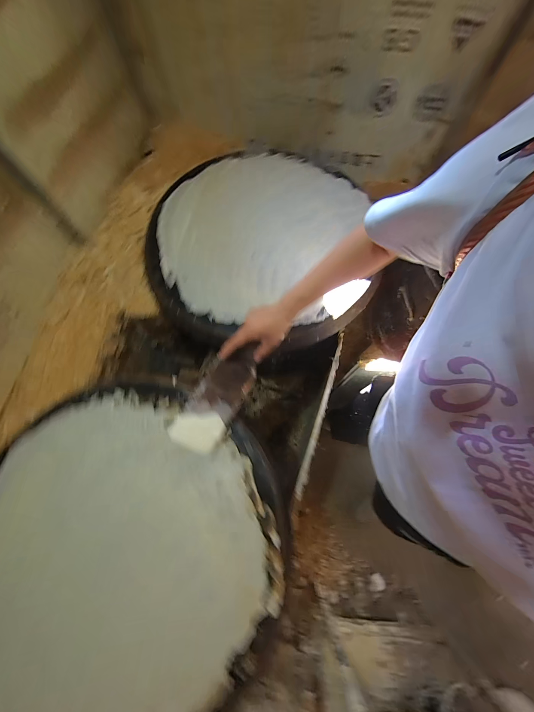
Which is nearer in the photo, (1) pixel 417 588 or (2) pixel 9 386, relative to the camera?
(2) pixel 9 386

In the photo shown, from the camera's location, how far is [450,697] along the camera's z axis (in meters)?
0.651

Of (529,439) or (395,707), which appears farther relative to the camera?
(395,707)

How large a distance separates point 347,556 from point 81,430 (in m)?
1.061

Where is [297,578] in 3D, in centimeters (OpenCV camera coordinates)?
(11.7, 86.3, 98.0)

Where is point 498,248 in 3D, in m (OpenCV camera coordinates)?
(0.150, -0.070, 0.164)

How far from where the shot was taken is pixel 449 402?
0.212 m

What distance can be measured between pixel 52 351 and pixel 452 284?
864mm

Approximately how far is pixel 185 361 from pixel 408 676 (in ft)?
4.088

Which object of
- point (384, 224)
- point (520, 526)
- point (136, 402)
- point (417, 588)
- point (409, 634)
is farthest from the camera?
point (417, 588)

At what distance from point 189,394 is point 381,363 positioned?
0.471 metres

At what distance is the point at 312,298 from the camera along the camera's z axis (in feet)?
1.379

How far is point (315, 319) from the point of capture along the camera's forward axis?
57.2 centimetres

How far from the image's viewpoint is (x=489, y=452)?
18.4cm

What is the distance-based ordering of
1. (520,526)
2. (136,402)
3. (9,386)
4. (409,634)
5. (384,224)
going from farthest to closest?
(409,634) → (9,386) → (136,402) → (384,224) → (520,526)

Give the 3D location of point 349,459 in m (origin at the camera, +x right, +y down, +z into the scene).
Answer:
(0.365, 0.455, 1.115)

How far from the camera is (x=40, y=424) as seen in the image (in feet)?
1.700

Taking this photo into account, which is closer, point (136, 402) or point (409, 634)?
point (136, 402)

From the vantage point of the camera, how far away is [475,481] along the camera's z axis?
19.5 cm

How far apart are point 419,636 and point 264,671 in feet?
1.620

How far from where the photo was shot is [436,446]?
22.3 centimetres

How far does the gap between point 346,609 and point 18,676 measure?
3.090 feet

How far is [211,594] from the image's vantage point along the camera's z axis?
433 mm
